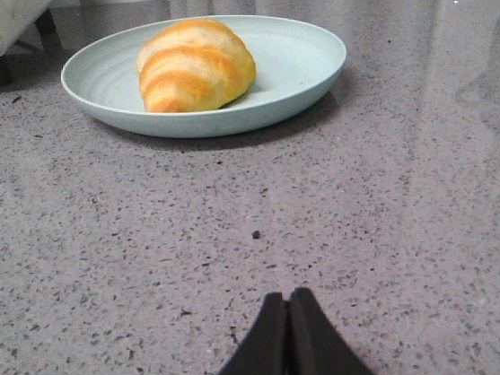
Which way should I jog the tool to line it up with the bread @ (196,65), left or right?
left
How far past the fingertips, in the pointing direction, is the bread @ (196,65), in inches? No need to be exact. Digits only.
8
